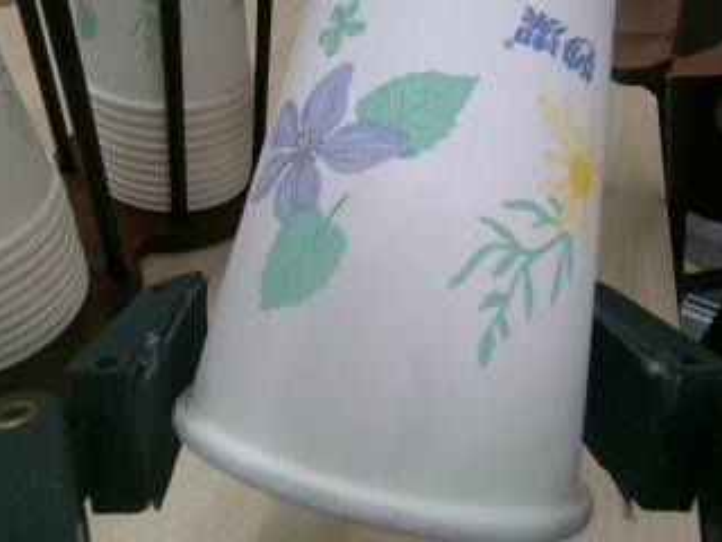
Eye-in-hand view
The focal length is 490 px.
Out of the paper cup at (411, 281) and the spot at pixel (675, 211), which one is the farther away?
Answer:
the spot at pixel (675, 211)
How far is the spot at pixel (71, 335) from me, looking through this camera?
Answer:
16.0 cm
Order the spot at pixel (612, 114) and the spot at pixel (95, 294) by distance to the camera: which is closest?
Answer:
the spot at pixel (95, 294)
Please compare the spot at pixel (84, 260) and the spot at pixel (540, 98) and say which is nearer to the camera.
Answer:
the spot at pixel (540, 98)
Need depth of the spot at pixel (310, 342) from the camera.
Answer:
6.0 cm
